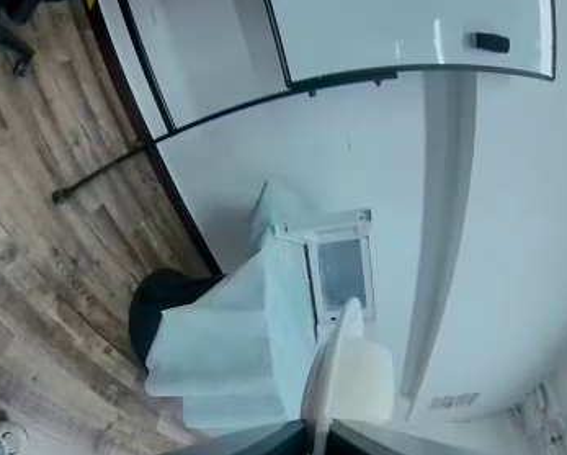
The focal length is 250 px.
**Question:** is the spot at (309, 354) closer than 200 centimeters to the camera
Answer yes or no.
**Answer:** Yes.

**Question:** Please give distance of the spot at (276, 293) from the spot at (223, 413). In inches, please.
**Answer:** They're about 14.2 inches apart.

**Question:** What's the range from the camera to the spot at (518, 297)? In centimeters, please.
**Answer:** Looks like 112.6 centimeters.

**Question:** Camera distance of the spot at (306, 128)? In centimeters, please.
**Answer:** It's roughly 109.3 centimeters from the lens.

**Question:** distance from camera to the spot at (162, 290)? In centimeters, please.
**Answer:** 105.7 centimeters.

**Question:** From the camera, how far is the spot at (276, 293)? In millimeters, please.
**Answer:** Somewhere near 615 millimeters.

